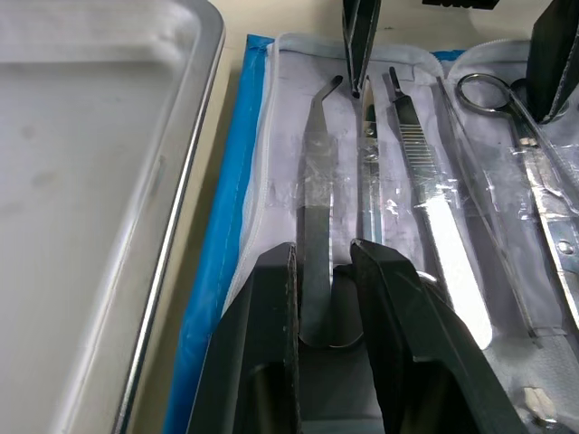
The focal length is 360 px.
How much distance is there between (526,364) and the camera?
0.305 feet

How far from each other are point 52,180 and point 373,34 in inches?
5.68

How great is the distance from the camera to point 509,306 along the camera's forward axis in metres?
0.10

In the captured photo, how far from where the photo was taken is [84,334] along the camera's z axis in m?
0.11

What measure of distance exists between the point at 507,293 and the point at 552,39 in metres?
0.10

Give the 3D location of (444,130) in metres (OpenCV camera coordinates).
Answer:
(0.060, -0.034, 0.139)

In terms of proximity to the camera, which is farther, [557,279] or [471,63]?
[471,63]

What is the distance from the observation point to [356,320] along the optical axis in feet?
0.31

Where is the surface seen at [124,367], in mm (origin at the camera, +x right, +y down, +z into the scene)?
(-39, 35, 82)

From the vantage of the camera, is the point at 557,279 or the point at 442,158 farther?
the point at 442,158

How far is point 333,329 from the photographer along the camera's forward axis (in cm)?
9.3

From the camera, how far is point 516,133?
13.8 centimetres

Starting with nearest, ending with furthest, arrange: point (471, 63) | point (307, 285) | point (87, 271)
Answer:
1. point (307, 285)
2. point (87, 271)
3. point (471, 63)

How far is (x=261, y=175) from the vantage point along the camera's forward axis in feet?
0.39

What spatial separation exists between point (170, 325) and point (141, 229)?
0.097 ft

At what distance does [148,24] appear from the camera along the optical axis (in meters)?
0.19

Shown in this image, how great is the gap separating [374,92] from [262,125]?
5.3cm

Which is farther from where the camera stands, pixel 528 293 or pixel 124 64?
pixel 124 64

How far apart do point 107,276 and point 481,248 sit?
121 millimetres

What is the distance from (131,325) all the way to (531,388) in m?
0.10

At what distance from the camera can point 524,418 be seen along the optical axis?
0.09 m

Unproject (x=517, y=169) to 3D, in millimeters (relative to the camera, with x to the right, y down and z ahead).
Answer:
(82, -17, 128)

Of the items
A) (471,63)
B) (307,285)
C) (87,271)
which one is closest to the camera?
(307,285)
